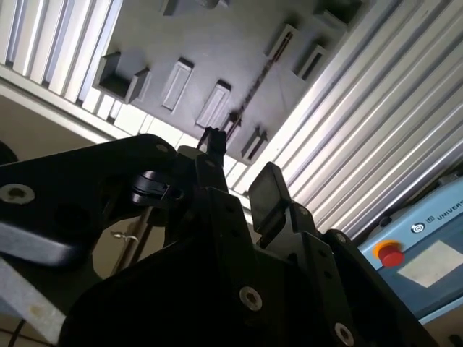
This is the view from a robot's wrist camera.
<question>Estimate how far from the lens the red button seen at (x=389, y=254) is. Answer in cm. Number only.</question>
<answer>37</answer>
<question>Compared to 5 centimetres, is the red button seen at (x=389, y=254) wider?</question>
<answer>No.</answer>
